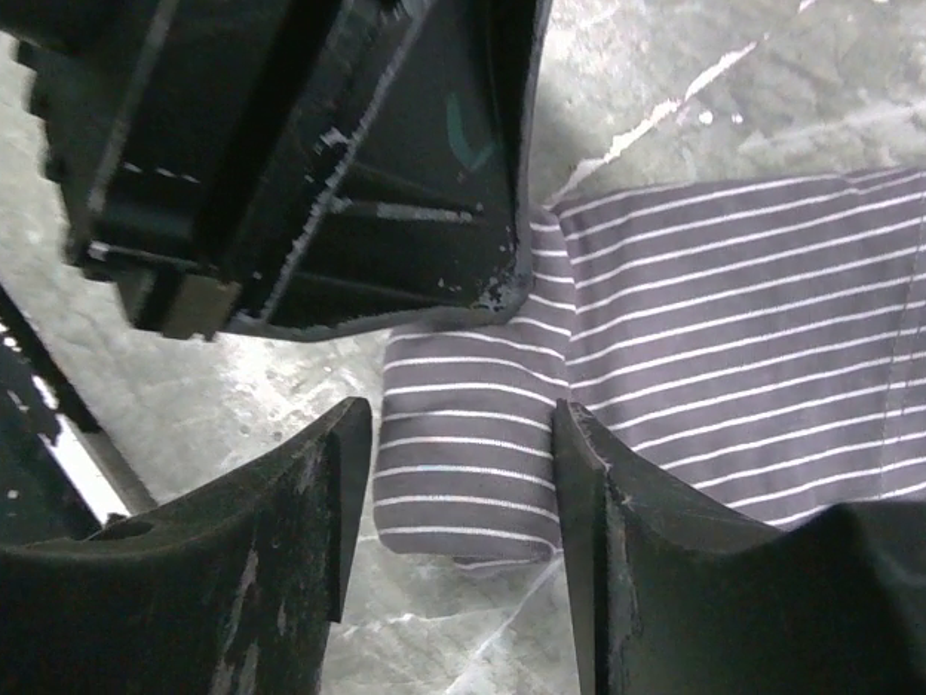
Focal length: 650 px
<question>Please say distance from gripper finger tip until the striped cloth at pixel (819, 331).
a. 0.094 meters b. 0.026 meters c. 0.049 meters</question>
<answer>a</answer>
